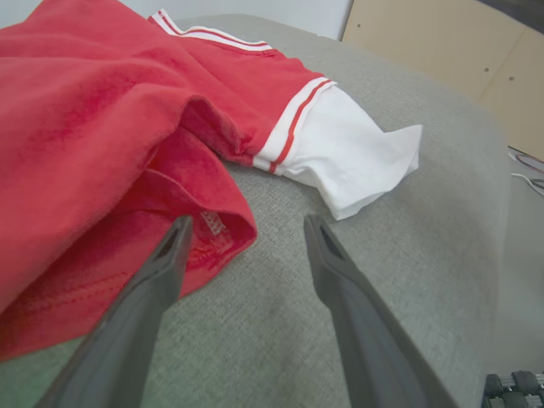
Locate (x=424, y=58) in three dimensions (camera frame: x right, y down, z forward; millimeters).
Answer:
(617, -592, 1164)

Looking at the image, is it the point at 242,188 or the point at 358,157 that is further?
the point at 358,157

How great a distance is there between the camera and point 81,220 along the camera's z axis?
0.080m

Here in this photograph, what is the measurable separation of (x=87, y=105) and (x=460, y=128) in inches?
12.19

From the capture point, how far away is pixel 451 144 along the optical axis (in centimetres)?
24.9

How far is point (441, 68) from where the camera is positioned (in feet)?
3.805

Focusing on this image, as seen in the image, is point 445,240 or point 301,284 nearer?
point 301,284

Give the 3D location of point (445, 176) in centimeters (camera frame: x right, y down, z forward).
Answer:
(12.6, -2.0, 20.9)

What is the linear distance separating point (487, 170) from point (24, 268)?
0.974 ft

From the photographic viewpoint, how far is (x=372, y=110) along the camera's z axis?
261 mm

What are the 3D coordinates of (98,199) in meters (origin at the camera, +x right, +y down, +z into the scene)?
(-0.058, -0.002, 0.085)

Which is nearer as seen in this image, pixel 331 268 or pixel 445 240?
pixel 331 268

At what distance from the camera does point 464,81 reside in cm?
115.1

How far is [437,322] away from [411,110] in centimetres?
22.2

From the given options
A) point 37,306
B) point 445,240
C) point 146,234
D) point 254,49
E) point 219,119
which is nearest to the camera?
point 37,306

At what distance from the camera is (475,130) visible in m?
0.282

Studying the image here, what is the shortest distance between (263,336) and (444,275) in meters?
0.102

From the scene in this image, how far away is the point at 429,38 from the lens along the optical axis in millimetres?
1122

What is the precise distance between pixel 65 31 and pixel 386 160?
9.52 inches

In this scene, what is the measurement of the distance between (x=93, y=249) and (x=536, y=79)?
147.3 cm

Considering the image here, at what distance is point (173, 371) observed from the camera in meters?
0.082

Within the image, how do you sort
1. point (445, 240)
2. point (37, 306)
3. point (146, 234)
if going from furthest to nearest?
1. point (445, 240)
2. point (146, 234)
3. point (37, 306)

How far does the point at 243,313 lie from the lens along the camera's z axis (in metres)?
0.101
